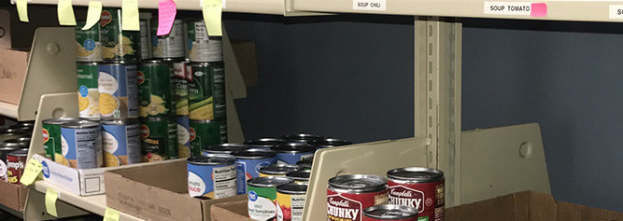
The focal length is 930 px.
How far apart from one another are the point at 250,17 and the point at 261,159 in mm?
1258

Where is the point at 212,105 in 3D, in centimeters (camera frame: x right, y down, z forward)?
(-26, -1, 251)

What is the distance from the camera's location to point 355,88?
2867 millimetres

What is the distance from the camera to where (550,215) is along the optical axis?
201 centimetres

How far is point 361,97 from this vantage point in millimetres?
2848

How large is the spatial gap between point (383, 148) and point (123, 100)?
929 mm

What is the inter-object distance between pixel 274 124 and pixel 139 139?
0.78 metres

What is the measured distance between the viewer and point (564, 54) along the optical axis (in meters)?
2.18

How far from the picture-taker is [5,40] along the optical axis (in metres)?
3.16

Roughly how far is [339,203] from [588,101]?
0.80 metres

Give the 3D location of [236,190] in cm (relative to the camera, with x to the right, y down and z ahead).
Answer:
(-17, 18, 214)

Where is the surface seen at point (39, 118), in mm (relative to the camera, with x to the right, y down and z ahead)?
(-798, 25, 2793)

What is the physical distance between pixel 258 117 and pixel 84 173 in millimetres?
950

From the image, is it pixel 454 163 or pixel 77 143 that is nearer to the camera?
pixel 454 163

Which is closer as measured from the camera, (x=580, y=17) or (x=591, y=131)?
(x=580, y=17)

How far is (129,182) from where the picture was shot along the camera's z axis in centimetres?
228

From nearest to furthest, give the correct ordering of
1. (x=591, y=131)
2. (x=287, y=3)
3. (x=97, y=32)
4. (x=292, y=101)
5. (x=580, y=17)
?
(x=580, y=17) < (x=287, y=3) < (x=591, y=131) < (x=97, y=32) < (x=292, y=101)

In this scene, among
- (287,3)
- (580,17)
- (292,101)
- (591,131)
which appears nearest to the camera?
(580,17)

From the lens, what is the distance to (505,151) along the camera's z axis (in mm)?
2044

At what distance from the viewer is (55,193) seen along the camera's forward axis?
2624mm

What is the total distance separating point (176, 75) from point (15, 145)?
0.74 metres

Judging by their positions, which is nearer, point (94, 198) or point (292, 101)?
point (94, 198)

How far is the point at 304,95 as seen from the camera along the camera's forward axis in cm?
310
